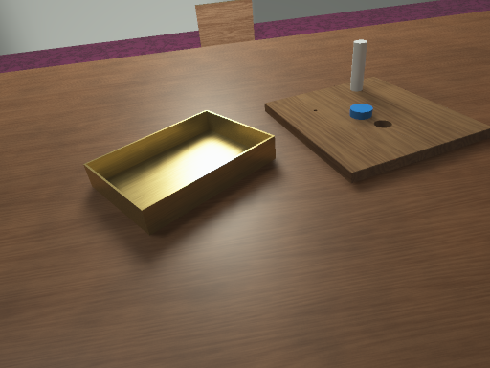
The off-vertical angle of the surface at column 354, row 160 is 90 deg.
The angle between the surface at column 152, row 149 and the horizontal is 90 deg.
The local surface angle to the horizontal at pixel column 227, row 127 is 90 deg.
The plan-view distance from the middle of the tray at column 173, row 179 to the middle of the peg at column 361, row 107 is 0.214 m.
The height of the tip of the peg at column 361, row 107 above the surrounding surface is 0.009 m.
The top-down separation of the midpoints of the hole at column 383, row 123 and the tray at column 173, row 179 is 0.223 m.
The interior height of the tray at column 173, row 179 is 0.025 m.
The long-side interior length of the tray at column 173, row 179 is 0.152 m.
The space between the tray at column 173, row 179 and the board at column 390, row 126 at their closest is 0.041 m.
